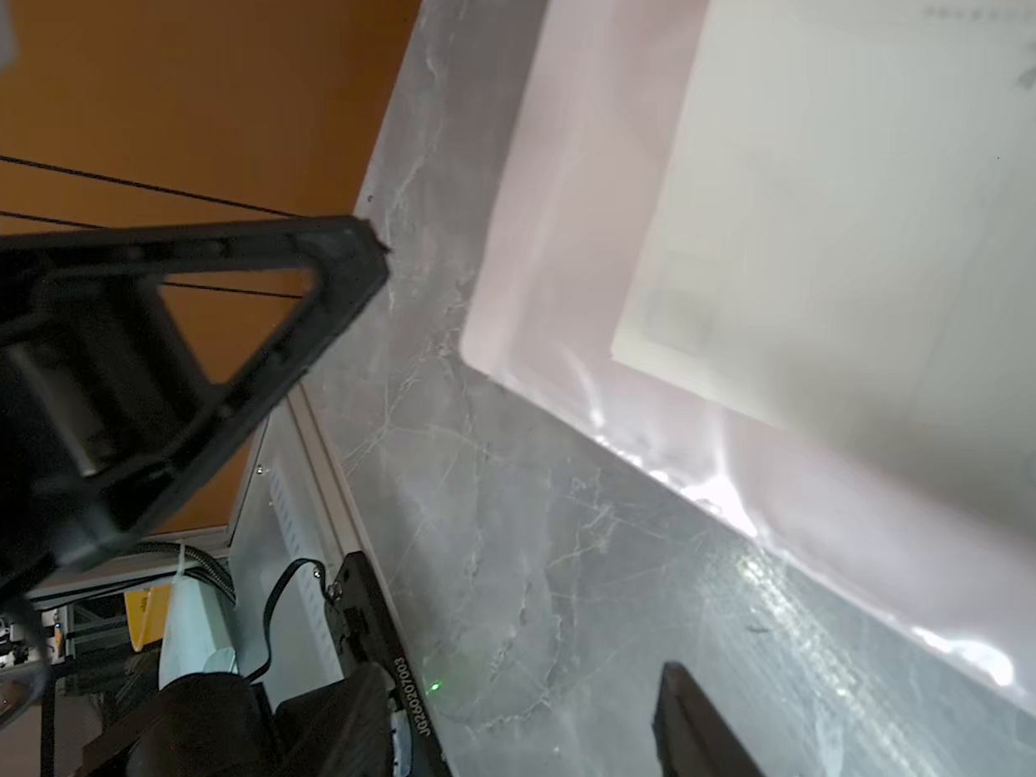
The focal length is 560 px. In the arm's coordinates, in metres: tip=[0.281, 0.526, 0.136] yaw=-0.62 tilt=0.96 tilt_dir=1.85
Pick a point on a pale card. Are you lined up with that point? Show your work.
Pale card: at (948, 190)
Going straight down, the gripper lands at: (807, 573)
Error right in the picture ~ 0.049 m
Error up in the picture ~ 0.085 m
Picture right, in the arm's axes = (cos(yaw), sin(yaw)) = (cos(-0.62), sin(-0.62)) = (0.814, -0.581)
Picture up, in the arm's axes = (-sin(yaw), cos(yaw)) = (0.581, 0.814)
Move = error right * picture right + error up * picture up = 0.049 * (0.814, -0.581) + 0.085 * (0.581, 0.814) = (0.089, 0.041) m
Target = tip + move = (0.281, 0.526) + (0.089, 0.041) = (0.370, 0.567) m
Distance to move = sqrt(0.089**2 + 0.041**2) = 0.098 m
Lined up (within 0.02 m)? 0.098 >= 0.02, so no
